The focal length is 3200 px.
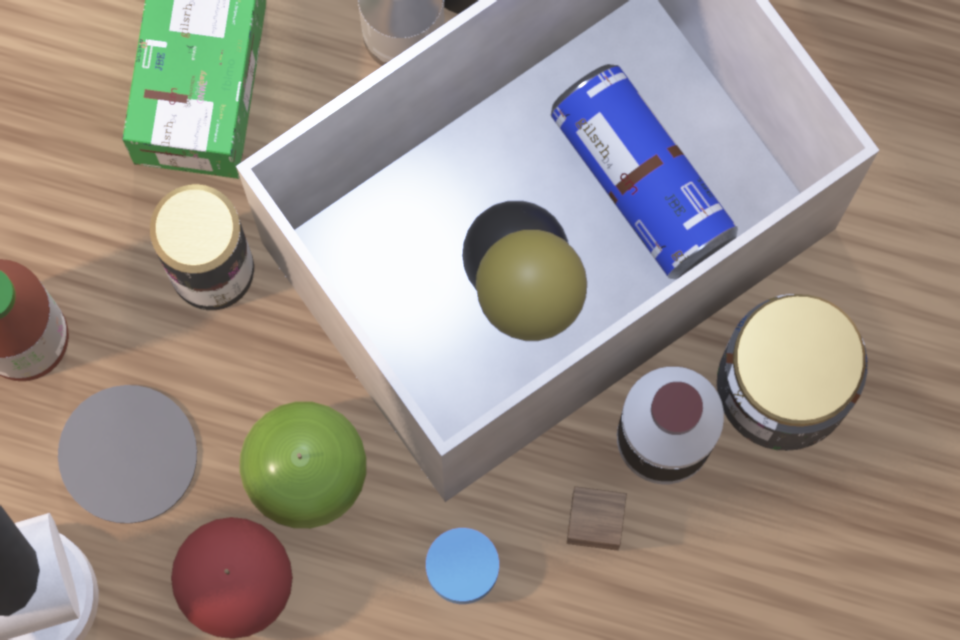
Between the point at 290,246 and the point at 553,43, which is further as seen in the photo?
the point at 553,43

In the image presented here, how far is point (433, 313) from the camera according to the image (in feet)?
6.558

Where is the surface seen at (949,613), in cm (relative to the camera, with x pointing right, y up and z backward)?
(28.9, -18.1, -197.0)

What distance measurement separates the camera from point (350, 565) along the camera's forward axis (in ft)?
6.478

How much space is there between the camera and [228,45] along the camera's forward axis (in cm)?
195.9

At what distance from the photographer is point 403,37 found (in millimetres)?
1945

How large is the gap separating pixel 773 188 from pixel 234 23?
35.3 cm

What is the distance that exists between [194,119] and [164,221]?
0.101 m

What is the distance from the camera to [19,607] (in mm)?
1837

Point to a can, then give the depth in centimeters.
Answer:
(643, 170), 196.1 centimeters

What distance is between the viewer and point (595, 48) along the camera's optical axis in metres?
2.028

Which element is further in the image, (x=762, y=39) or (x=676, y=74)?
(x=676, y=74)

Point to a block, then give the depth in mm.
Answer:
[596, 518], 1947 mm

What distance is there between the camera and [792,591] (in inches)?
77.64

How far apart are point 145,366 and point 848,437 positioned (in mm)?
440

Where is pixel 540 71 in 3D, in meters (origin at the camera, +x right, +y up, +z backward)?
(0.038, 0.157, -2.026)

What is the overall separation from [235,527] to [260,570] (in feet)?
0.104

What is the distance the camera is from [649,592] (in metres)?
1.972
